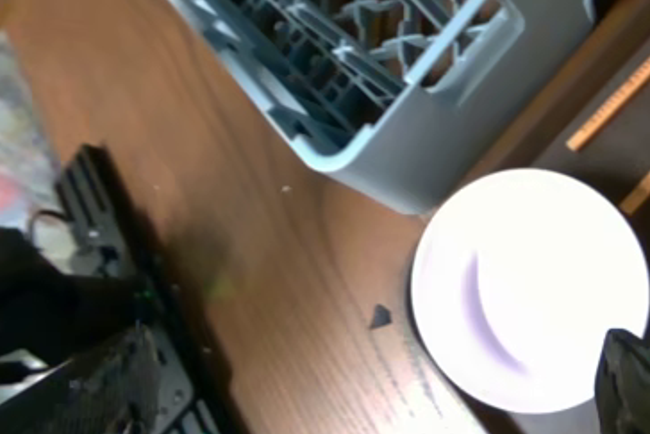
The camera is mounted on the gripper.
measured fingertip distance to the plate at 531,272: 25.5 cm
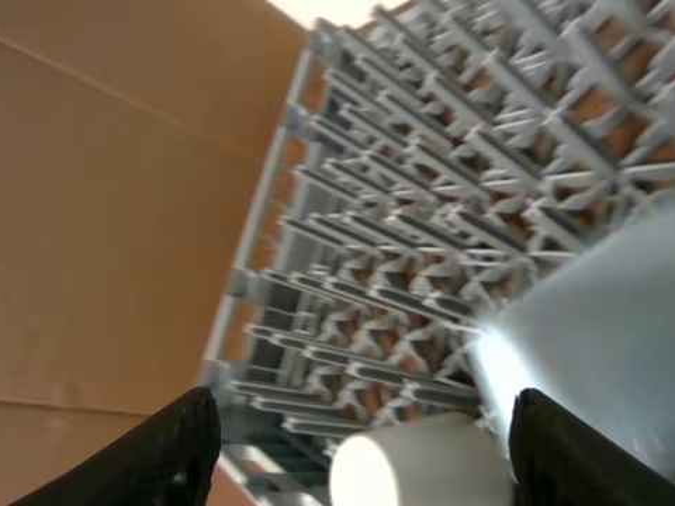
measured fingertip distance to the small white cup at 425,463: 17.8 cm
